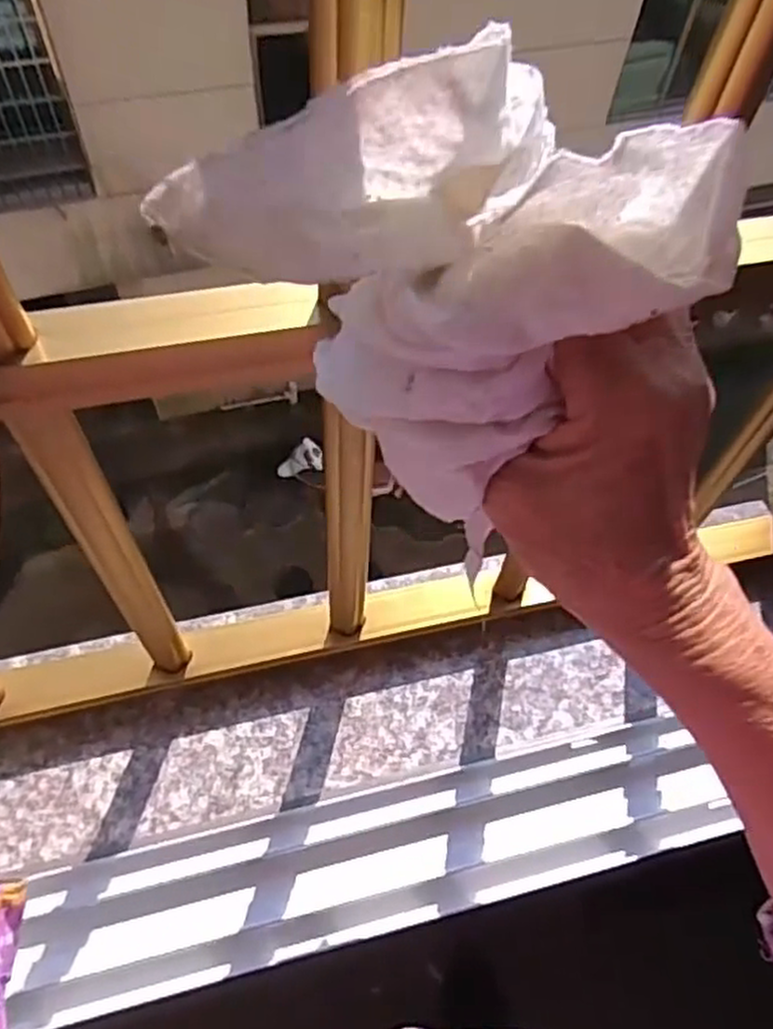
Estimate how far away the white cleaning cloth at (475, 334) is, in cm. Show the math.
Edge pixels: (380, 449), (743, 125)
True span ≈ 13.3 cm
Span in the image = √((743 − 380)² + (449 − 125)²) = 487 px
Focal length ≈ 750 px
Distance from the camera = focal length × true span / span in the image = 750 × 13.3 / 487 = 20.5 cm
